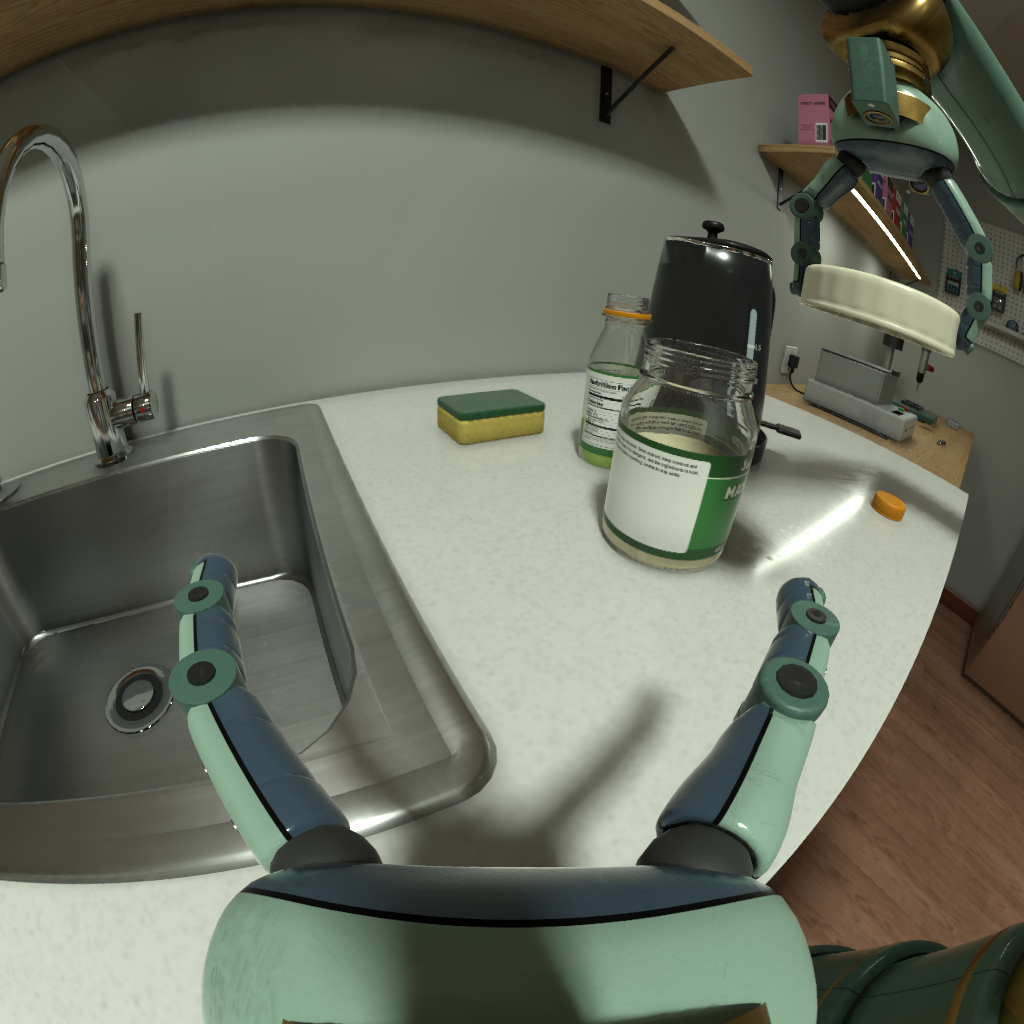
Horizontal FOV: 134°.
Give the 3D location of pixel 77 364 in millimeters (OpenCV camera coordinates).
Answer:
(-536, -182, 326)

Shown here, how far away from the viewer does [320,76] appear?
307 mm

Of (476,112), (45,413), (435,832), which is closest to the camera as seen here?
(435,832)

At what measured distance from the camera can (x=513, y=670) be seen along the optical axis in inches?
7.21

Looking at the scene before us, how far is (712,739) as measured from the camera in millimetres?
150

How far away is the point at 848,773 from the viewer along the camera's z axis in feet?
0.409

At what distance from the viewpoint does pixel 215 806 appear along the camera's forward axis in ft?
0.348

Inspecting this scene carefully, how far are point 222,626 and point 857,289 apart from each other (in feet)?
0.637

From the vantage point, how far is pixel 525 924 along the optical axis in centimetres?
2.1

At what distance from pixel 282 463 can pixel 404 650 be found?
1.064 feet

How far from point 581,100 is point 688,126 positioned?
0.872ft

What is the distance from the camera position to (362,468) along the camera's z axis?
0.351 meters

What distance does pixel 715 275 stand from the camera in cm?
33.1

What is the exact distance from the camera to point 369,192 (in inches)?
16.82

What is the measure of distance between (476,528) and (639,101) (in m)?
0.794

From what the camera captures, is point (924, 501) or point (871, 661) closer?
point (871, 661)

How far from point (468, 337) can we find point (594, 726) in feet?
1.846

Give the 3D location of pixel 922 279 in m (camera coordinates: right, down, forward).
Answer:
(1.836, -1.040, 1.135)

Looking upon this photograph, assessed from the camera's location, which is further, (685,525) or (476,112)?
(476,112)

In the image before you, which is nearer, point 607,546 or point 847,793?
point 607,546

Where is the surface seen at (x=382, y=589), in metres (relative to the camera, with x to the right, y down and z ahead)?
(-0.067, 0.040, 0.219)

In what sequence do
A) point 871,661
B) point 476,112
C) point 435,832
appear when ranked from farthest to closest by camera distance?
point 476,112 > point 871,661 > point 435,832

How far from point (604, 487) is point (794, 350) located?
1.130 meters
